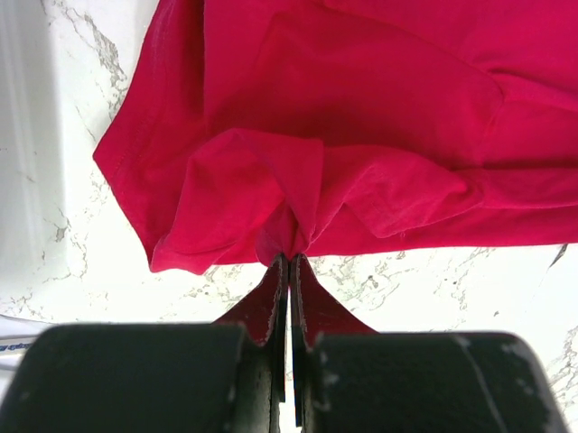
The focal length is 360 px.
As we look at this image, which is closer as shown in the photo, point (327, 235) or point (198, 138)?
point (198, 138)

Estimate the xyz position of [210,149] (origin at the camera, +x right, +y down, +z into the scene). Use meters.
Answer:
(-0.044, -0.037, 0.189)

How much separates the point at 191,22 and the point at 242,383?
187 millimetres

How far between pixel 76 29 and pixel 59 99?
4.0 cm

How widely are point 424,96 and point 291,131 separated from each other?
0.268 feet

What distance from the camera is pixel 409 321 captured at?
29.4cm

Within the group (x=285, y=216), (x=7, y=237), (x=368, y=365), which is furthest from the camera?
(x=7, y=237)

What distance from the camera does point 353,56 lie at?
0.644 ft

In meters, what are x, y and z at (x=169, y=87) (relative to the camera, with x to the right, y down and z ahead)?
(-0.069, -0.072, 0.194)

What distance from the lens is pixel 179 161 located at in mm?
212

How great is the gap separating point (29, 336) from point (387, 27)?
324mm

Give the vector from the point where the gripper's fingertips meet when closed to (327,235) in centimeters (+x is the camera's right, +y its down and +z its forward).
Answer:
(2.4, -0.6, 9.2)

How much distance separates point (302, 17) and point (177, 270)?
0.592 ft

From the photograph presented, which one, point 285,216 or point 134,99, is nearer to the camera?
point 285,216

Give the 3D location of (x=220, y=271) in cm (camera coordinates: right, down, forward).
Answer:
(-5.3, 3.8, 25.6)

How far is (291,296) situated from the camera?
0.331ft

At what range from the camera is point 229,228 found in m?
0.21

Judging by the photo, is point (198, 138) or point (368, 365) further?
point (198, 138)

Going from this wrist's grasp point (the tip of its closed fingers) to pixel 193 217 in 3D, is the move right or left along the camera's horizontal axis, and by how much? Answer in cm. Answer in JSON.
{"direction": "left", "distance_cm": 5.5}

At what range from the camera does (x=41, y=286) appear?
0.25 m

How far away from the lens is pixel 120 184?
0.690 feet

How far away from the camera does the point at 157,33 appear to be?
180 mm

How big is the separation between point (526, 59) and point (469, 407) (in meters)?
0.24

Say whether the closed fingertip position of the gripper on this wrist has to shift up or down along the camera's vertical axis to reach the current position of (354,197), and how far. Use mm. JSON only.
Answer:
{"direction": "up", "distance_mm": 32}

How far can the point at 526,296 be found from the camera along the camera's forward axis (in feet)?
0.97

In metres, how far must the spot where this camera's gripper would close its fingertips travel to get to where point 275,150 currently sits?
0.06

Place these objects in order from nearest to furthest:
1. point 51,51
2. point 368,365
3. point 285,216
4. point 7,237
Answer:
1. point 368,365
2. point 285,216
3. point 51,51
4. point 7,237
